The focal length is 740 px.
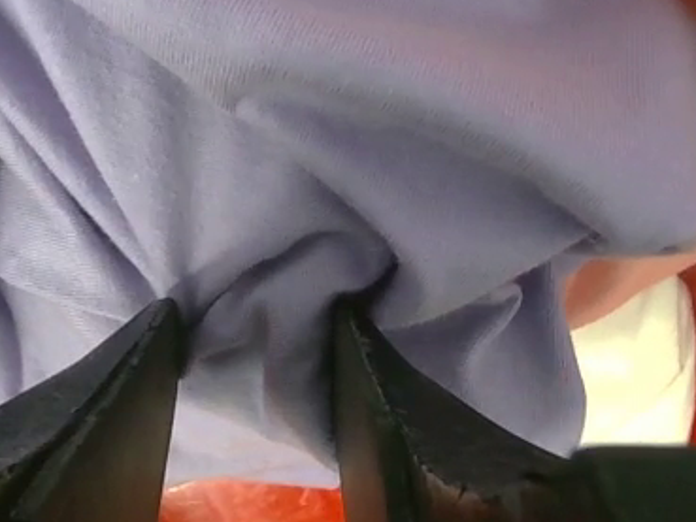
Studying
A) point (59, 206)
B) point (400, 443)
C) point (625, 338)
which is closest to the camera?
point (400, 443)

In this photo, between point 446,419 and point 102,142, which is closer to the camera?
point 446,419

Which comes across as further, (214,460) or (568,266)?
(214,460)

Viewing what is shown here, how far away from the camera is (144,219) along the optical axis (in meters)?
0.126

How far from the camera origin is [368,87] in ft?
0.354

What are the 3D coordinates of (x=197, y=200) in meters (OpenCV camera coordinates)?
(-0.026, -0.010, 0.126)

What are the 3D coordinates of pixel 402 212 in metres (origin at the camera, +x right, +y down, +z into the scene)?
(0.009, -0.008, 0.122)

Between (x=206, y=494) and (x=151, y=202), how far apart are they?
0.532 ft

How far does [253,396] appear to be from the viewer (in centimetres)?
14.3

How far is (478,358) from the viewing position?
153 mm

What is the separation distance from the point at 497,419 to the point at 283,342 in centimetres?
5.1

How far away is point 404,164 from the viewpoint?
12.0 centimetres

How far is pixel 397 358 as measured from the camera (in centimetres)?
11.1

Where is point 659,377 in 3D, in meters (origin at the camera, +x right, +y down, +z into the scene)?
(0.089, 0.034, 0.224)

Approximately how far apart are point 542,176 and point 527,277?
0.120ft

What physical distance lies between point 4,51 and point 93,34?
19 mm

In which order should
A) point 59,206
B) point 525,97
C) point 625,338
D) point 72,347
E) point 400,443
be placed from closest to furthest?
point 400,443, point 525,97, point 59,206, point 72,347, point 625,338

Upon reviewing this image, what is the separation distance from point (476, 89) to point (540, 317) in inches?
2.42

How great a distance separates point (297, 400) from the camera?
0.143 m

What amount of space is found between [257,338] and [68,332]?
0.191 ft

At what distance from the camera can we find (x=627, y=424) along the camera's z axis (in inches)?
9.08

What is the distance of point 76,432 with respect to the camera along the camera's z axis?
0.266ft
